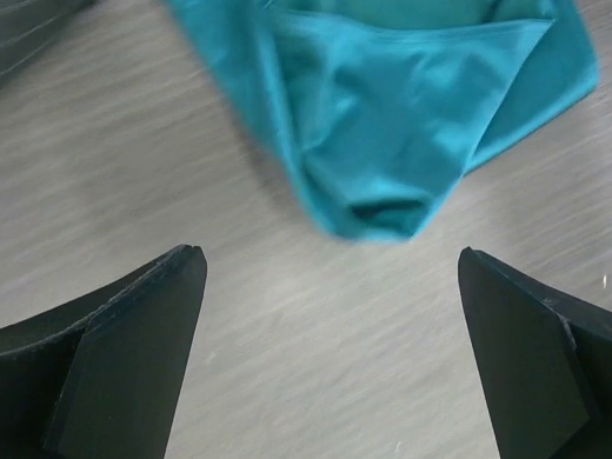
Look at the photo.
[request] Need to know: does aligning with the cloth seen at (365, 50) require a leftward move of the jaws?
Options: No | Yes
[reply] No
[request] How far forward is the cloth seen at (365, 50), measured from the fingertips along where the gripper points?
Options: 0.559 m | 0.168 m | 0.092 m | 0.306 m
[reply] 0.168 m
